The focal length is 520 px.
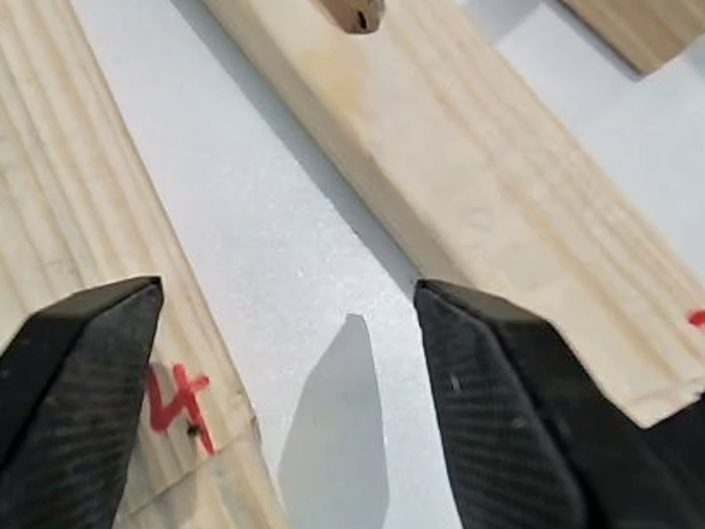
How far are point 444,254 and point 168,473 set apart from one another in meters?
0.072

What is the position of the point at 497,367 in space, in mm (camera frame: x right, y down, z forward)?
(18, 13, 69)

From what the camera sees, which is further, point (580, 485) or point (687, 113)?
point (687, 113)

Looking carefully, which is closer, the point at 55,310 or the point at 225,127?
the point at 55,310

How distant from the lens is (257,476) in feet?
0.333

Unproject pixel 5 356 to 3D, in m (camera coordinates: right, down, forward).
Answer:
(-0.044, 0.012, 0.061)

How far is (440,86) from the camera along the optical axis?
0.119 metres

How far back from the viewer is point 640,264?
0.377 ft

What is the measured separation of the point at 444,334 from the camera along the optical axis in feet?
0.297

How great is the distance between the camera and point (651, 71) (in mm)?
149

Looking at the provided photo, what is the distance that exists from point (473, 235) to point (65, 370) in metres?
0.082

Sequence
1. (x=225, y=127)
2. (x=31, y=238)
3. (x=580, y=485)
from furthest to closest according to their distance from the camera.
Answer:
(x=225, y=127), (x=31, y=238), (x=580, y=485)

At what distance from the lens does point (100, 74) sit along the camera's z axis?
117mm

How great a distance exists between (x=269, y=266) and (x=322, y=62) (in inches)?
1.86

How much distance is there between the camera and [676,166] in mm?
147

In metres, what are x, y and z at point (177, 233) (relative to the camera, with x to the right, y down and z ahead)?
(-0.042, -0.007, 0.119)

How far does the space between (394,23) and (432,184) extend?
0.039 metres

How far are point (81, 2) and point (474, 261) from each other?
0.387ft

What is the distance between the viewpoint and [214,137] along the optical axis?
0.127 meters

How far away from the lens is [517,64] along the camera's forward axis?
0.480 feet

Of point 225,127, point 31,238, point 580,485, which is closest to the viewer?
point 580,485

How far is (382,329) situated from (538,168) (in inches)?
1.92

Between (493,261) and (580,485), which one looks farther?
(493,261)
